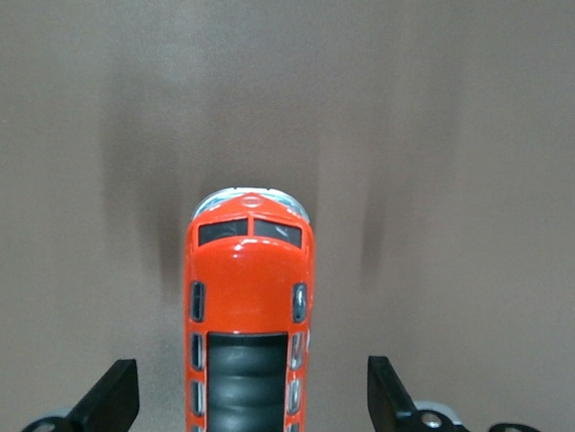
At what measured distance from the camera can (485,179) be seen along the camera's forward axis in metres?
0.181

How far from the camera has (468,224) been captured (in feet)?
0.604

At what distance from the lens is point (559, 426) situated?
8.29 inches

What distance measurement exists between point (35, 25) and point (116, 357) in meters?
0.145

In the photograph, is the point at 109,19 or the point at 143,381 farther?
the point at 143,381

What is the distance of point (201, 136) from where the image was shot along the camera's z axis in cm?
16.4

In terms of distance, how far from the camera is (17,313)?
0.169 metres

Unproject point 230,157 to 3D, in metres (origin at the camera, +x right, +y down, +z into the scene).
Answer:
(-0.024, -0.025, 0.167)

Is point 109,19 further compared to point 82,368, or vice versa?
point 82,368

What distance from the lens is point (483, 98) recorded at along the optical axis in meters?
0.174

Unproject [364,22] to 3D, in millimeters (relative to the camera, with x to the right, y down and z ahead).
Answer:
(32, -81, 163)

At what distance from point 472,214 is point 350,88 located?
82mm

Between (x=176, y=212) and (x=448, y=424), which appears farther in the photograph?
(x=176, y=212)

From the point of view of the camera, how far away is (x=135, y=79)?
158 millimetres

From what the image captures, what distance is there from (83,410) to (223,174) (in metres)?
0.099

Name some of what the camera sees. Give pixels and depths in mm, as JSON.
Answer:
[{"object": "bus", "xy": [247, 326], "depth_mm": 129}]

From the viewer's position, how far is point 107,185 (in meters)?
0.164

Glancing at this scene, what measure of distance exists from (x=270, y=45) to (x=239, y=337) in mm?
116
